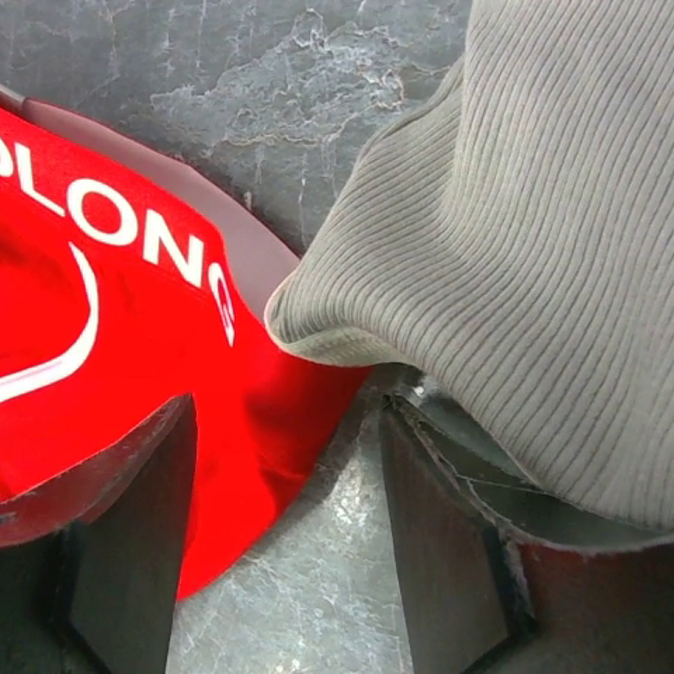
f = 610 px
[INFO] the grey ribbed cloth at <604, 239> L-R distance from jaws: 2 inches right
